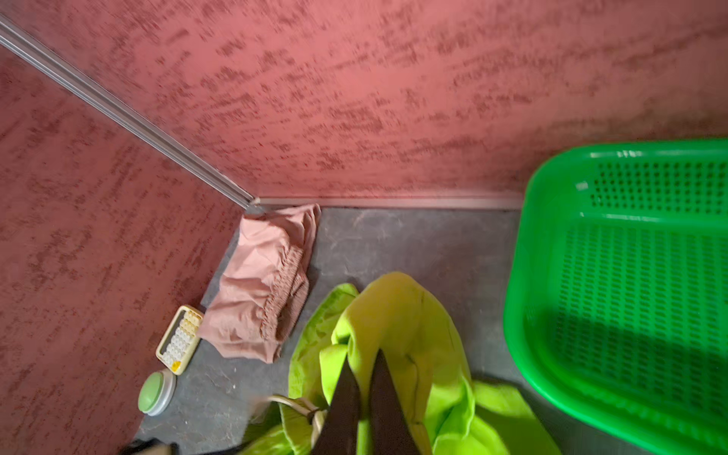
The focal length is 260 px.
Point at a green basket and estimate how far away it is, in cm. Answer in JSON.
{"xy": [618, 297], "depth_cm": 30.0}
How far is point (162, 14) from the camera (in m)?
0.329
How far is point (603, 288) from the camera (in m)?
0.310
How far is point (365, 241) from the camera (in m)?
0.520
